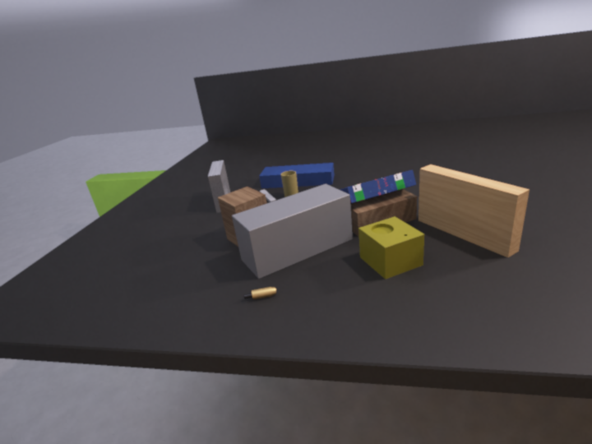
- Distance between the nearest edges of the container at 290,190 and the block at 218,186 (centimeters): 11.6
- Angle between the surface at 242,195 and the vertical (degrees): 90
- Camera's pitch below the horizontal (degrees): 27
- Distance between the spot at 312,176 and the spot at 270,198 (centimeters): 11.2
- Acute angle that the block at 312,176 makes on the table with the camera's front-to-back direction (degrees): 77
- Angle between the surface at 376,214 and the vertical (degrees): 0
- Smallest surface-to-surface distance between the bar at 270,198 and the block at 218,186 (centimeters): 6.6
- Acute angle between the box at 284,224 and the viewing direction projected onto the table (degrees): 63
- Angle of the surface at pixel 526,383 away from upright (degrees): 0
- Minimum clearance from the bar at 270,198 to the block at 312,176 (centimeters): 2.3
